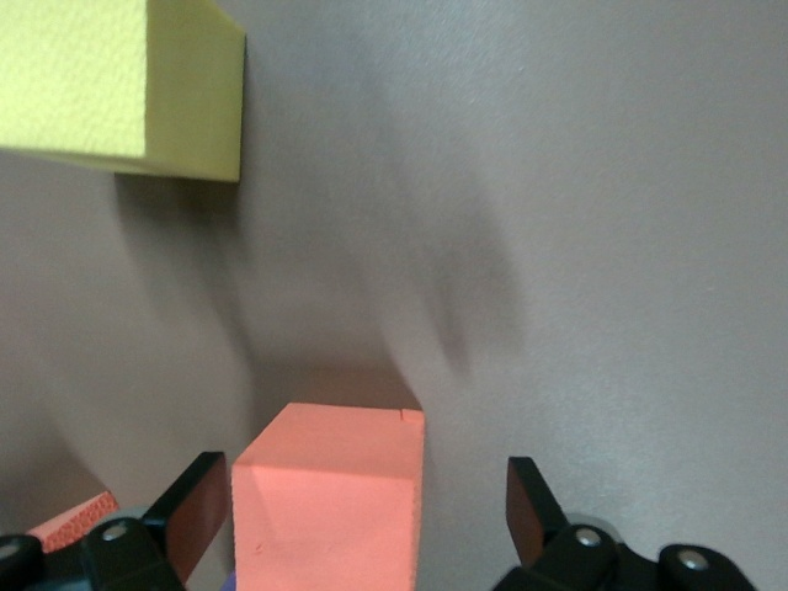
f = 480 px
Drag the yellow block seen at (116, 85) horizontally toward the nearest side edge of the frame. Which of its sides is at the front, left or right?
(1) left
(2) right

(1)

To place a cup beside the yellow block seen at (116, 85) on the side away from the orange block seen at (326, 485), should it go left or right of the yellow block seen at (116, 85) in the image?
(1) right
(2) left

(2)

